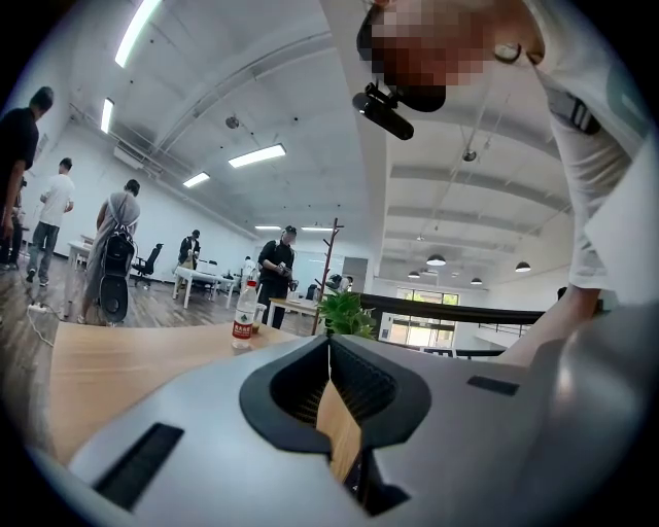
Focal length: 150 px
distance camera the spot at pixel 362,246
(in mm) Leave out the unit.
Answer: 5858
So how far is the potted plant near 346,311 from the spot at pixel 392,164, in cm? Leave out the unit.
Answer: 360.9
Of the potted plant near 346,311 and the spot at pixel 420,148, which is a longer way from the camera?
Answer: spot at pixel 420,148
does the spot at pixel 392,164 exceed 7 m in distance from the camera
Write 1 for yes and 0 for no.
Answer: 0
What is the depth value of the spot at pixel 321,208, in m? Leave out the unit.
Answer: 5.342
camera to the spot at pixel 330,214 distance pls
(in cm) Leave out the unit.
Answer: 568.7
